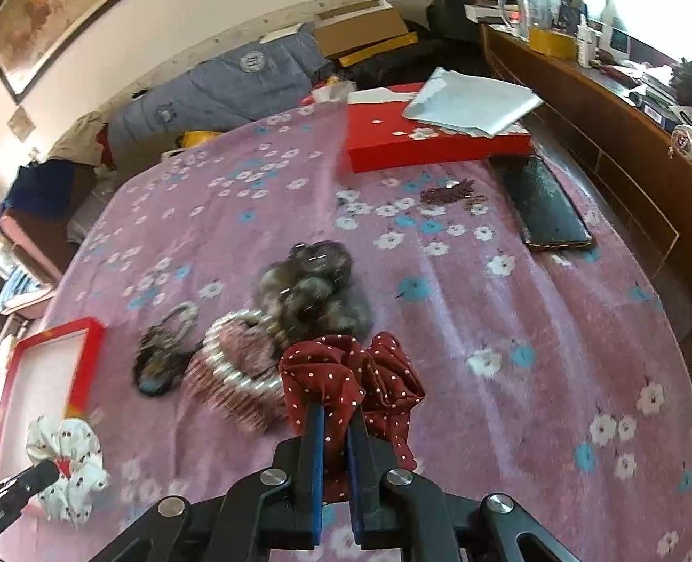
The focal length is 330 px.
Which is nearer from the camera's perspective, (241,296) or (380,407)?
(380,407)

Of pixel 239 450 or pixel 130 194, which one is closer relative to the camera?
pixel 239 450

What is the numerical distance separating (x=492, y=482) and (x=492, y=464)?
0.01 metres

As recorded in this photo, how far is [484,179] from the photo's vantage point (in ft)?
1.13

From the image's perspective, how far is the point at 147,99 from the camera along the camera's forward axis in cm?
143.6

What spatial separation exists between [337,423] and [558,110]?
709 mm

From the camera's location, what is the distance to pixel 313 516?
59 mm

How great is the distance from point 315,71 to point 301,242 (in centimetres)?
133.2

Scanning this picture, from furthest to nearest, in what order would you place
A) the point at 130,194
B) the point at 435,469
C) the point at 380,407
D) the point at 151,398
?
1. the point at 130,194
2. the point at 151,398
3. the point at 435,469
4. the point at 380,407

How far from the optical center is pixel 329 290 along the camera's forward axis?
0.24 meters

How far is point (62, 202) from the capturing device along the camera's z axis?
4.360 feet

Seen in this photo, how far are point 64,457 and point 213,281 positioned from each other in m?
0.24

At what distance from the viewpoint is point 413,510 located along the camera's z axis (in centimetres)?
5.7

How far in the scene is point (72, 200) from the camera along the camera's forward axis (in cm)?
140.3

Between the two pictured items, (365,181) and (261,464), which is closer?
(261,464)

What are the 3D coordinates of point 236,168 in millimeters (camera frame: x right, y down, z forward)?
(-180, -195, 511)

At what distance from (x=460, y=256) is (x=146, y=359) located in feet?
1.06

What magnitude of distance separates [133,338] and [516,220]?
1.440 ft

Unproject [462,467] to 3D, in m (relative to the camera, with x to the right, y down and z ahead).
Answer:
(0.078, 0.118, 0.178)

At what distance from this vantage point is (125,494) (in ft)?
0.67

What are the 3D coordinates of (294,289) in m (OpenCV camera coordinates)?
(-0.038, 0.006, 0.237)

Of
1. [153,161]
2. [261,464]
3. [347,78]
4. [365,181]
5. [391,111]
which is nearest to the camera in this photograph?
[261,464]

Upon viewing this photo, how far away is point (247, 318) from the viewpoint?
0.23 metres
